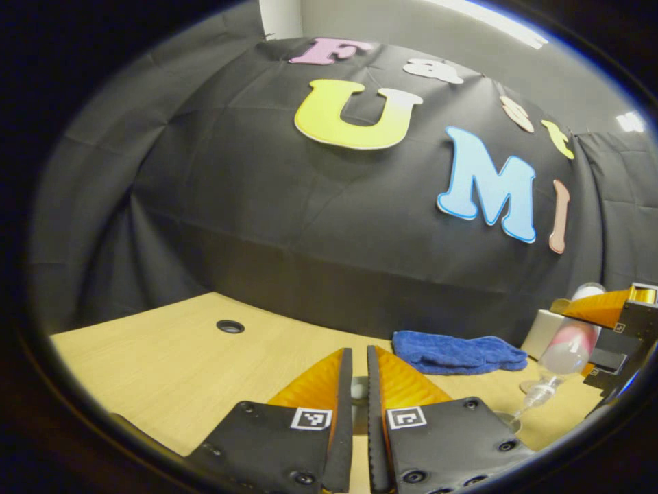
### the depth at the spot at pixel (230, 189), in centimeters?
49.9

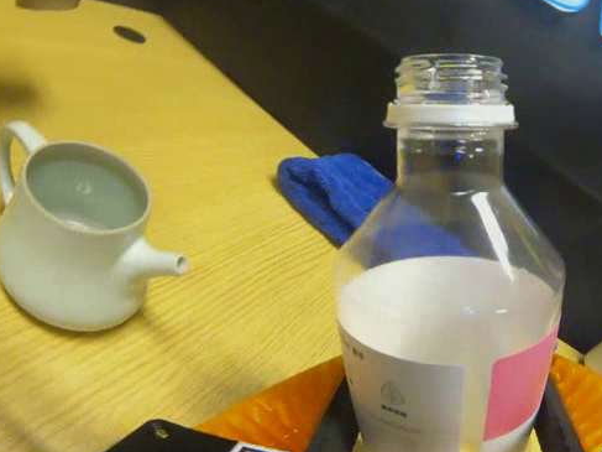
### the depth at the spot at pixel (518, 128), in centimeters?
38.1

